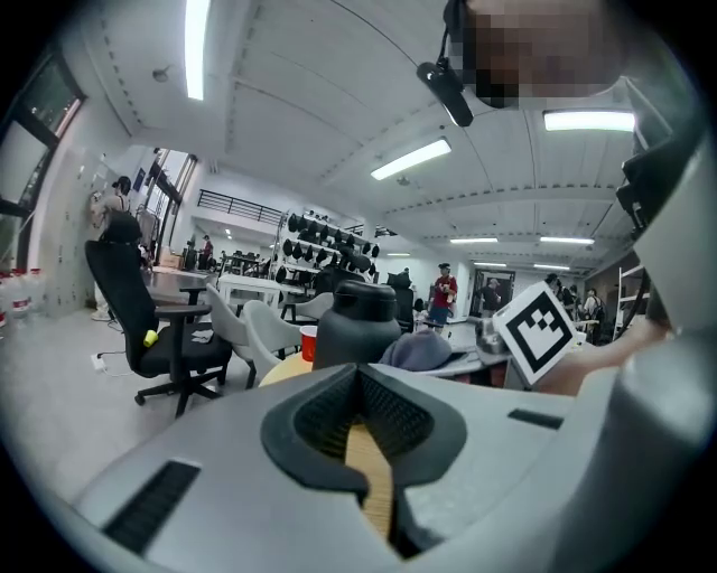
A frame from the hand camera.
From the camera, how far is the surface at (x=385, y=298)?
[a] 1.1 ft
[b] 0.8 ft
Answer:
b
Pick the farther one: the surface at (x=295, y=259) or the surface at (x=459, y=143).
[a] the surface at (x=295, y=259)
[b] the surface at (x=459, y=143)
Answer:
a
The surface at (x=365, y=166) and the surface at (x=295, y=259): distance?
[a] 6.6 ft
[b] 12.0 ft
Answer:
a
If I drew a straight line from the surface at (x=482, y=175) to the surface at (x=513, y=245), how long would it be?
[a] 10.9 ft
[b] 5.8 ft
Answer:
a
Need to know how much deeper the surface at (x=513, y=245) is than the surface at (x=373, y=152).
[a] 6.1 ft
[b] 23.8 ft
[c] 12.0 ft
Answer:
a
Quick one: depth of the surface at (x=365, y=166)?
[a] 72.8 ft
[b] 17.4 ft
[c] 35.6 ft
[d] 8.5 ft
Answer:
d
Find the depth of the surface at (x=482, y=175).
[a] 23.2 ft
[b] 12.5 ft
[c] 6.7 ft
Answer:
c
